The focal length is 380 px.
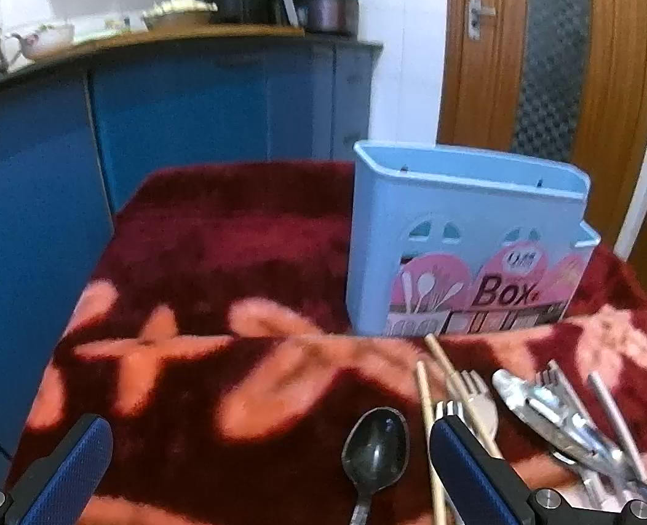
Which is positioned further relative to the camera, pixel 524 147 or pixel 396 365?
pixel 524 147

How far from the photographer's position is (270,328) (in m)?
0.259

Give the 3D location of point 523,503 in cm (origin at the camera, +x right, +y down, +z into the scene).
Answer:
(4.7, 5.1, 6.3)

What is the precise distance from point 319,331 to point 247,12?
1.076m

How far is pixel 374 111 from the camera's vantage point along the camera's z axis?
1.525 meters

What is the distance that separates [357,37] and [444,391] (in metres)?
1.557

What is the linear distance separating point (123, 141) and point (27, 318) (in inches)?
12.64

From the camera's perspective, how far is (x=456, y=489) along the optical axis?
3.47 inches

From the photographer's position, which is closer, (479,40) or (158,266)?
(158,266)

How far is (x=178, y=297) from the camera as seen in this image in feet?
0.873

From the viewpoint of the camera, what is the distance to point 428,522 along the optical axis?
137mm

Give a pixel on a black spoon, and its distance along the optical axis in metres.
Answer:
[369,470], 0.151 metres

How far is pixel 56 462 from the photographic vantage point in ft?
0.214

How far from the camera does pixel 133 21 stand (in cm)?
89.7

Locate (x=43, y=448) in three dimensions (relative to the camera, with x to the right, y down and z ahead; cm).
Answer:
(-14.5, 9.5, 14.1)

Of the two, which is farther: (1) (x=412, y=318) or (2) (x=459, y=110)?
(2) (x=459, y=110)

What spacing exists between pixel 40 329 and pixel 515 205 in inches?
24.70

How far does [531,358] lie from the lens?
226 mm
